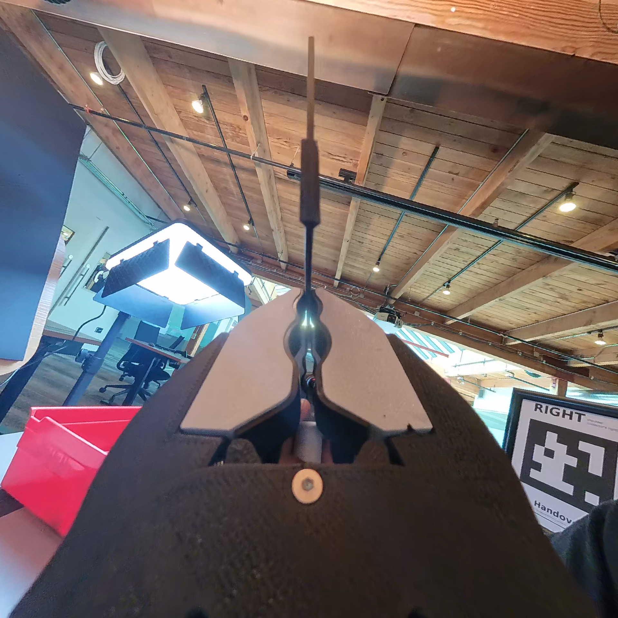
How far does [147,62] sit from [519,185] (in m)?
3.907

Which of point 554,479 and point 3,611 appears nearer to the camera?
point 3,611

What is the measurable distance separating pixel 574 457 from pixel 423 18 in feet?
6.470

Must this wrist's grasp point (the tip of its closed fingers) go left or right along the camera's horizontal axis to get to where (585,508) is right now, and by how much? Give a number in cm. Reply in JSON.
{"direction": "right", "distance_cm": 55.5}

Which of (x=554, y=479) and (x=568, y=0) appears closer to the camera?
(x=554, y=479)

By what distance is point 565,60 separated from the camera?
1254 millimetres

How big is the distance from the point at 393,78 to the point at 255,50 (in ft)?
2.812

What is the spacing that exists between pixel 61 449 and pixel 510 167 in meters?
3.058

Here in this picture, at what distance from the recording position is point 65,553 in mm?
44

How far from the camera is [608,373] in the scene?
478.6cm

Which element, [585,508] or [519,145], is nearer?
[585,508]

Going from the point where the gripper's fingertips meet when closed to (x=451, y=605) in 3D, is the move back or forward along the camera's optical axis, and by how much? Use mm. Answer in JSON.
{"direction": "back", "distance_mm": 107}

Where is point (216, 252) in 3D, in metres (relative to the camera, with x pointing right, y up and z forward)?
(-0.193, 0.118, 0.540)

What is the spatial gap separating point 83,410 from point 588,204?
12.423 ft

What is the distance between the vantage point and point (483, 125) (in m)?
2.145

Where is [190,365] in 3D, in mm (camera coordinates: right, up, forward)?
(-37, -18, 81)

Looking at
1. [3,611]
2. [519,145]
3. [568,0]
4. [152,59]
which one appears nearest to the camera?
[3,611]

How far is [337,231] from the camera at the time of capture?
423.7cm

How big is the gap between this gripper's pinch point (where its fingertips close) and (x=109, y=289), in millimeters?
590

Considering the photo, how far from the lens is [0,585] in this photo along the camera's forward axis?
24.1 centimetres

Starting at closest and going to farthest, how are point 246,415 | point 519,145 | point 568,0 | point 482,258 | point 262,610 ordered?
point 262,610, point 246,415, point 568,0, point 519,145, point 482,258

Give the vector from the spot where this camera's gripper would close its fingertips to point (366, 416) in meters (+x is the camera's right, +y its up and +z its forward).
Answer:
(0.015, -0.037, -0.077)

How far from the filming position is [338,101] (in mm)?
2388

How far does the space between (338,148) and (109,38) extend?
2.254m

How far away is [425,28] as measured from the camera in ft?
4.412

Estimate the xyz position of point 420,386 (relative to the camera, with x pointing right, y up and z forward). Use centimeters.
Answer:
(3.3, -2.2, 7.5)

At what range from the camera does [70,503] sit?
31.8 cm
